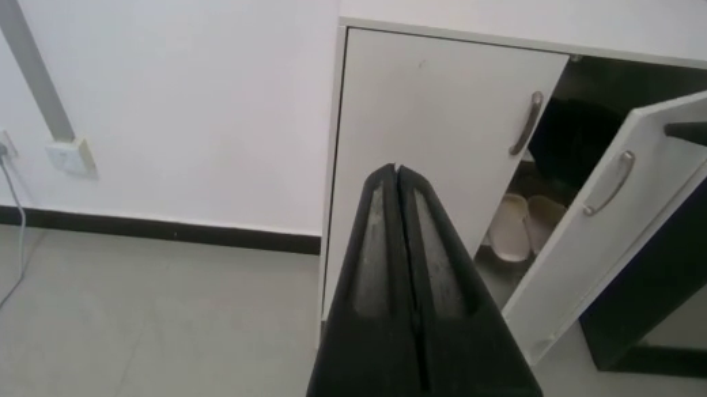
The segment joining the surface at 216,366 and the surface at 181,89 has a length of 473 mm.
The z-distance from the camera to the surface at 423,94 is 411 mm.
Relative to the camera, the surface at 677,204 sits at a depth of 515 mm.
Of the surface at 181,89 and the surface at 27,252, the one nearer the lens is the surface at 181,89.
